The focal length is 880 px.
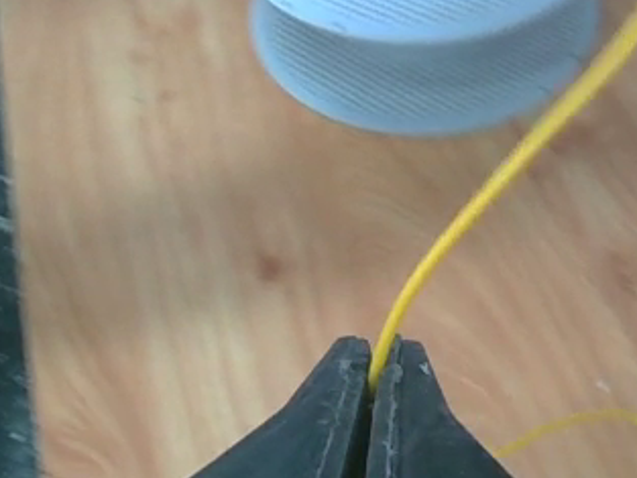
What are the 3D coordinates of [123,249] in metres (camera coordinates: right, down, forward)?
(-0.093, 0.005, 0.435)

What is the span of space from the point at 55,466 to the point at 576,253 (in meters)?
0.248

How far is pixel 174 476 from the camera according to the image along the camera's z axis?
364 mm

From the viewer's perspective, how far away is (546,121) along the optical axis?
17.71 inches

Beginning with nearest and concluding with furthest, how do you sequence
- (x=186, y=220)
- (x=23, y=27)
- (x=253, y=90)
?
(x=186, y=220), (x=253, y=90), (x=23, y=27)

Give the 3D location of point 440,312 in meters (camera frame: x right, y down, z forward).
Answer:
(0.056, 0.033, 0.392)

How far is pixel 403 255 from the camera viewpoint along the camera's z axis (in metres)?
0.412

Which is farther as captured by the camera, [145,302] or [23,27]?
[23,27]

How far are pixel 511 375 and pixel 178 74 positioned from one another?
0.256 metres

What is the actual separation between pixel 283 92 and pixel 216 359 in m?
0.162

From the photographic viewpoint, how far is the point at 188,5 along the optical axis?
533 millimetres

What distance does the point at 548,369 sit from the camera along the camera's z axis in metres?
0.369

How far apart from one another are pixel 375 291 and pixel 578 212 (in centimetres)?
10.7

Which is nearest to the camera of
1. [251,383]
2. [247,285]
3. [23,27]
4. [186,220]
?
[251,383]

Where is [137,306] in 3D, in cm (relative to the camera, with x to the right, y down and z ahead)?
(-8.3, 3.1, 41.5)

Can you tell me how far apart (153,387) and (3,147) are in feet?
0.623

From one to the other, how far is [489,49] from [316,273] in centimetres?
16.1

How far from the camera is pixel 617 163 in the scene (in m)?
0.427

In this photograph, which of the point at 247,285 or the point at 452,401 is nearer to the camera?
the point at 452,401

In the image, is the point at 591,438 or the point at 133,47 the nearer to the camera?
the point at 591,438

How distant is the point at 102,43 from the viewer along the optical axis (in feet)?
1.712

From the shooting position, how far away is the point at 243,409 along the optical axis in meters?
0.378

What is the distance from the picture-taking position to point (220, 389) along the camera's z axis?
0.384 meters
